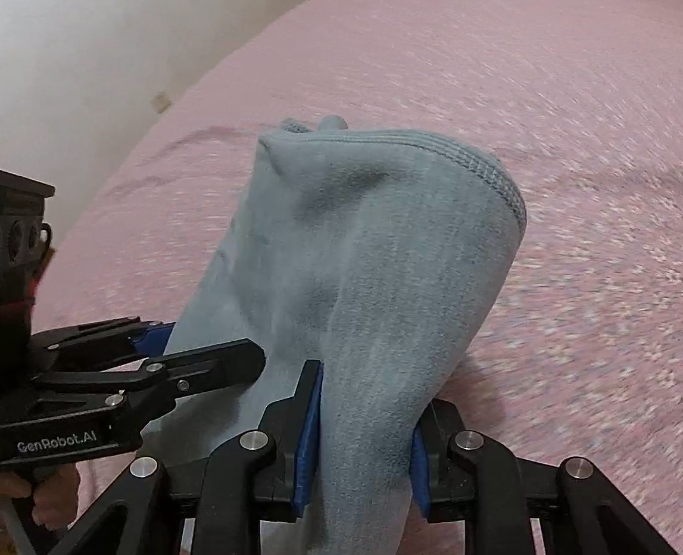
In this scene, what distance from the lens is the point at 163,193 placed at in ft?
1.493

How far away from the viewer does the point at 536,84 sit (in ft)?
1.025

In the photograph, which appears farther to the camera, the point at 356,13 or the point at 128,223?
the point at 356,13

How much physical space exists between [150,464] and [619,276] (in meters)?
0.259

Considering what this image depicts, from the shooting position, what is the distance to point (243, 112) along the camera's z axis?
19.63 inches

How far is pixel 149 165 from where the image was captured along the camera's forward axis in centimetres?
53.7

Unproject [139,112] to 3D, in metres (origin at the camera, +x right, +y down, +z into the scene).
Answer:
(-1.059, -0.844, 1.550)

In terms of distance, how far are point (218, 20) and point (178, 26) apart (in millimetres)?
291

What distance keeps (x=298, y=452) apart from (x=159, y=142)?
2.176 feet

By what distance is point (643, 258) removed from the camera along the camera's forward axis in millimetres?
186

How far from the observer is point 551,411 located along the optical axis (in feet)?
0.552

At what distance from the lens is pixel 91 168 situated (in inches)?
55.68

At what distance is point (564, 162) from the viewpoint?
9.82 inches

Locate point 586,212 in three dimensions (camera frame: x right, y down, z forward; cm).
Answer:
(17.8, -4.8, 22.1)

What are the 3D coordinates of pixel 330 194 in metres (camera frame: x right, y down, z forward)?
(-0.004, -0.029, 0.127)

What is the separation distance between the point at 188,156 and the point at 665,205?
22.53 inches

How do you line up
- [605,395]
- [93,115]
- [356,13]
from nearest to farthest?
1. [605,395]
2. [356,13]
3. [93,115]

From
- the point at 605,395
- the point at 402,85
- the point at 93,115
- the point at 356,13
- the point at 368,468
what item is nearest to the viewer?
the point at 368,468

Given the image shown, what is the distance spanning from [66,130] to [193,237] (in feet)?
5.077

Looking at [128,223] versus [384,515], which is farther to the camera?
[128,223]

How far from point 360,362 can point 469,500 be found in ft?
0.155

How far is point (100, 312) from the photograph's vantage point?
0.370 meters
